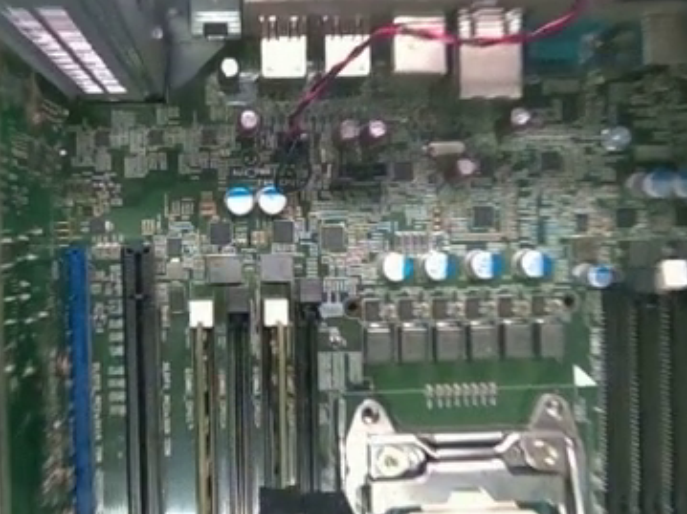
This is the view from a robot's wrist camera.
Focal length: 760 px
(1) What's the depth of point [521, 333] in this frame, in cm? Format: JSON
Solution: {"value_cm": 23.5}
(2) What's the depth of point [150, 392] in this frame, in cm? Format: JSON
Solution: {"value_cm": 22.2}
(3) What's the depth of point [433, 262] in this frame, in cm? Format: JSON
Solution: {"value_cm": 22.8}
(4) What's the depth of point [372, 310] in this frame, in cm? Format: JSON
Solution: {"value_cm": 23.2}
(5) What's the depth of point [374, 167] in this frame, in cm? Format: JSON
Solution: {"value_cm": 23.0}
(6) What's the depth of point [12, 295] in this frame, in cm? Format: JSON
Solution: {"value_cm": 15.4}
